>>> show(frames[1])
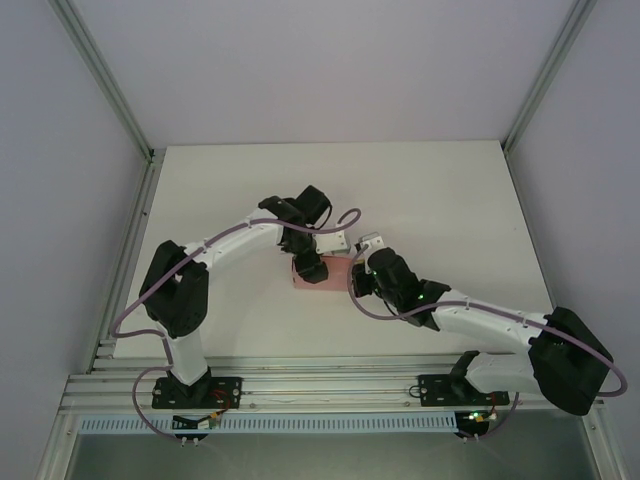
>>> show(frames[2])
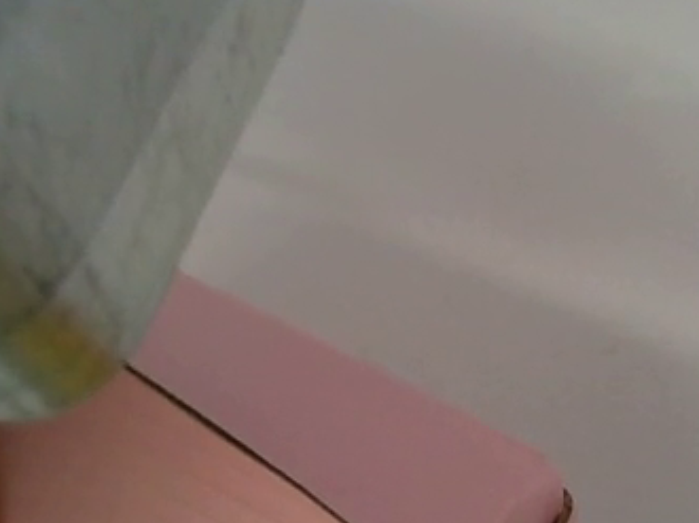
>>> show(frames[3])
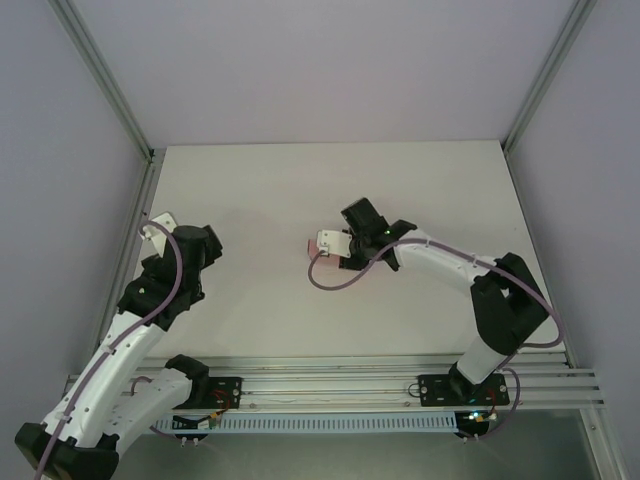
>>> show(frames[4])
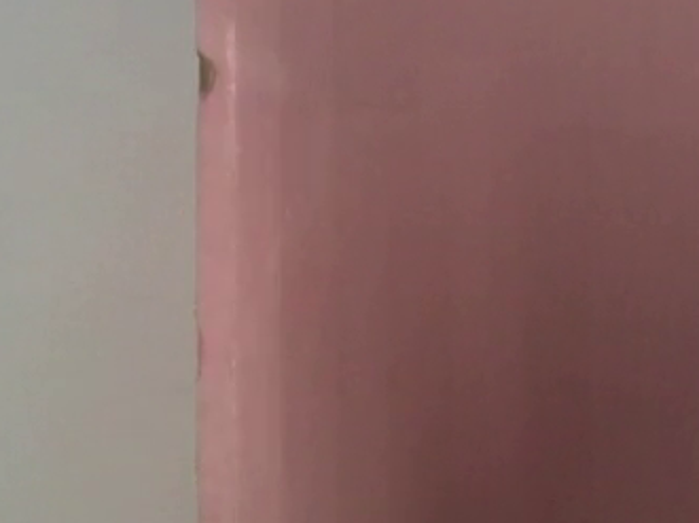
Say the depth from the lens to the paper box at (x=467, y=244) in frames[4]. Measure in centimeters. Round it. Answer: Approximately 6 centimetres.
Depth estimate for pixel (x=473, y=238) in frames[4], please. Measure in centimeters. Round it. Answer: Approximately 6 centimetres.
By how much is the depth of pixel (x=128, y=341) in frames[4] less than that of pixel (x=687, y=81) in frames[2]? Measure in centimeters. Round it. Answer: 10 centimetres.
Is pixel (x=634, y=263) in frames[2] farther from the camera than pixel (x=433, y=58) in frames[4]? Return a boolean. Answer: True
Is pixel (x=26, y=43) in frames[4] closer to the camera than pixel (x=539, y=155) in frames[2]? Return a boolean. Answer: True
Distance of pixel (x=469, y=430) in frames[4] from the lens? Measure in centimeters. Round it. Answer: Approximately 6 centimetres.
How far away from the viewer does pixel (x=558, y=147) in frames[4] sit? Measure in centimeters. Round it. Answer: Approximately 6 centimetres.
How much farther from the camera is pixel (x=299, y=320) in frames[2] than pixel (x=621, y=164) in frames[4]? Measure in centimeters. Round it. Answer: 19 centimetres.
